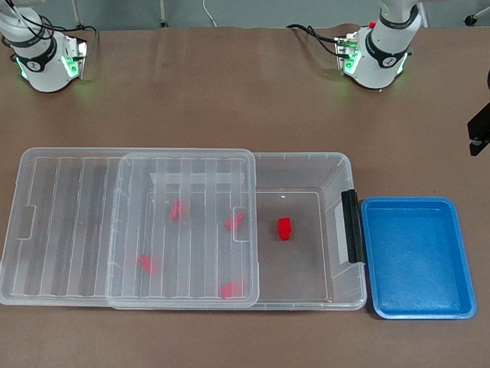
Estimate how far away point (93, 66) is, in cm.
133.9
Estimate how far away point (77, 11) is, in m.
2.449
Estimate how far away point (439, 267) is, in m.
1.078
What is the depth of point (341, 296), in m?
1.051
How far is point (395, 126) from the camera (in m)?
1.237
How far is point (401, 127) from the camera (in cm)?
123.7
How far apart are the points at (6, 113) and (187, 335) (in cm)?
90.4
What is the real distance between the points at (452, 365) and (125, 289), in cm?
82.7
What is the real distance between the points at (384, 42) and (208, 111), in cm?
54.0
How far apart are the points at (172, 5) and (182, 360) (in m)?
2.278
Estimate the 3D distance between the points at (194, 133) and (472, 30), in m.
1.041
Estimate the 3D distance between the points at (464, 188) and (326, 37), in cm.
65.8
